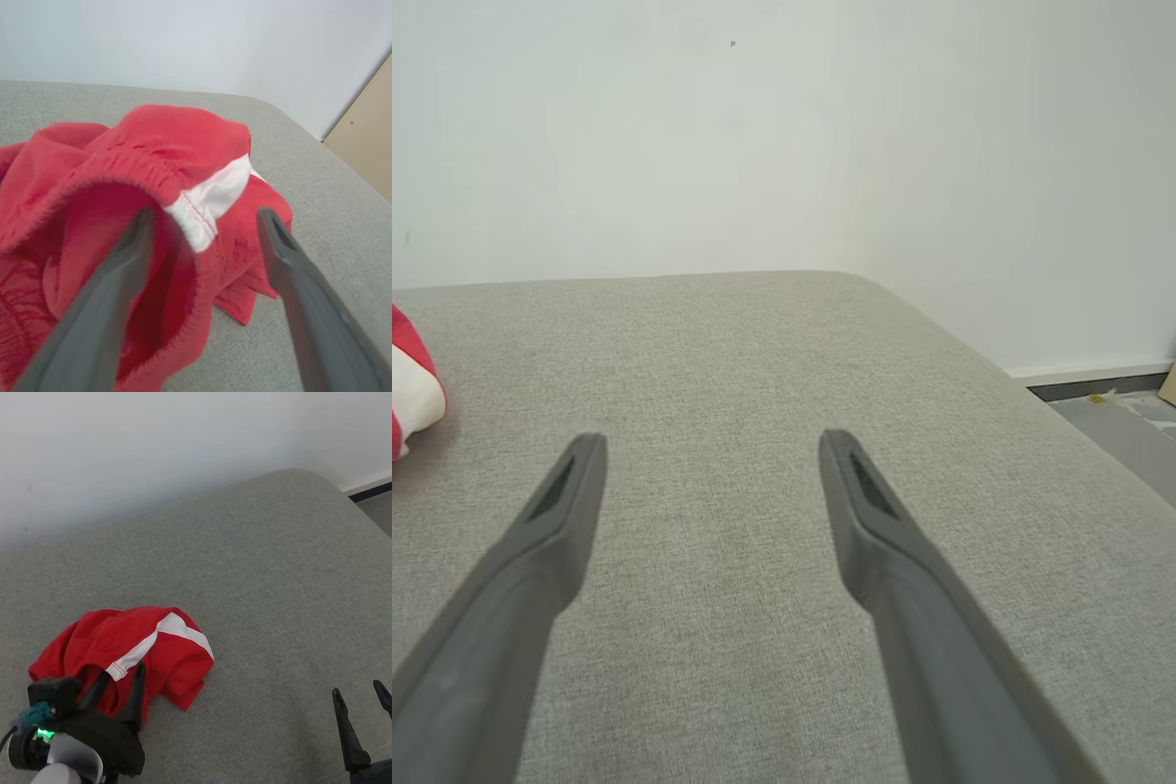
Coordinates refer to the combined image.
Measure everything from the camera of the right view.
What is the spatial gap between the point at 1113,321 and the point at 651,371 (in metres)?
0.958

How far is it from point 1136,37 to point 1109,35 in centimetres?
4.5

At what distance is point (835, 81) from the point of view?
66.7 centimetres

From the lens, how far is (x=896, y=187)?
29.65 inches

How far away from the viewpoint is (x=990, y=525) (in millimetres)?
258

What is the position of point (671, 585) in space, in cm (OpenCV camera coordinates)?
(-4.6, 7.8, 20.6)

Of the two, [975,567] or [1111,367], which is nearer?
[975,567]

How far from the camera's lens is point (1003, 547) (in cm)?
24.8

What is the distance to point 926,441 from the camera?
0.308 m

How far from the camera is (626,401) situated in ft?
0.981

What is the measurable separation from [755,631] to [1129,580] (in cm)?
17.4

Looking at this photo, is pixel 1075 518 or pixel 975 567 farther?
pixel 1075 518

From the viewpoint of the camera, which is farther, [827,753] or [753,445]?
[753,445]

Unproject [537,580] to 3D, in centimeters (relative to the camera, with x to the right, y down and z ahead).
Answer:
(-3.8, 2.9, 7.6)

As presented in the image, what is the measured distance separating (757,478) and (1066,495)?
16.4cm

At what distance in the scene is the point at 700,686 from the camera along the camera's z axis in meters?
0.177

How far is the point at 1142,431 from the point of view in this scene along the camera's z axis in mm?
1036
